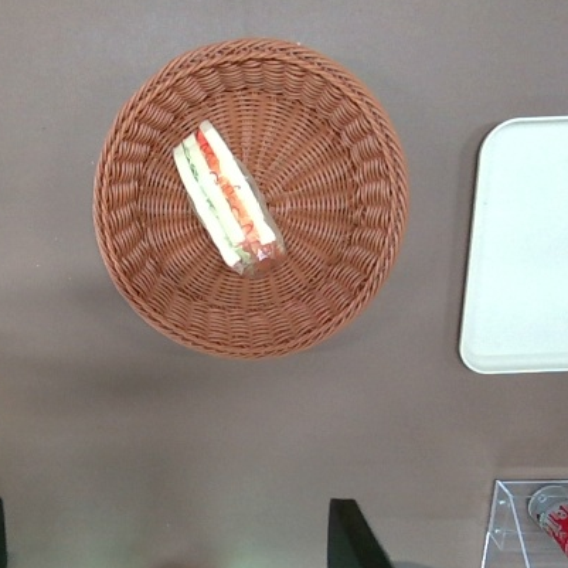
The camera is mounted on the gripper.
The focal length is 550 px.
distance from camera to the sandwich: 46.5 centimeters
breadth of the basket: 29.0 centimeters
object width the sandwich: 5.3 centimeters
the basket depth estimate: 57.0 centimeters
